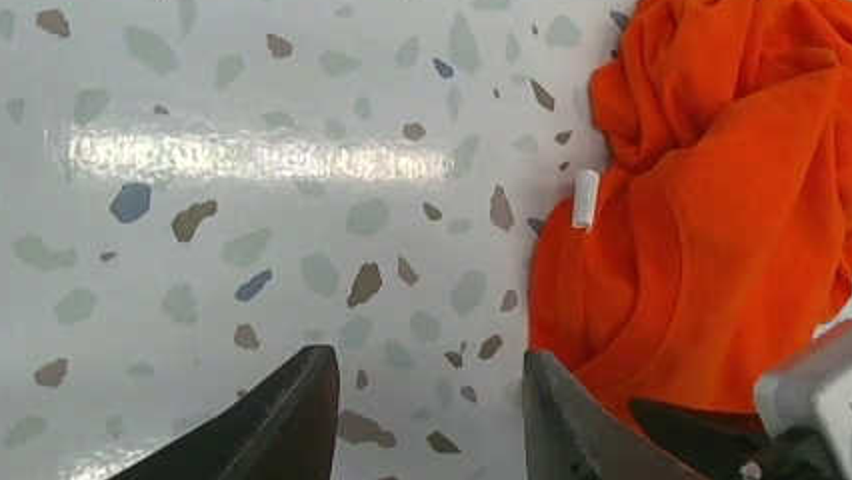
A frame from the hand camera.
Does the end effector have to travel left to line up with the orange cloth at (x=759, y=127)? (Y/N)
N
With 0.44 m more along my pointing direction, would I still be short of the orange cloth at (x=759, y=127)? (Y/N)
N
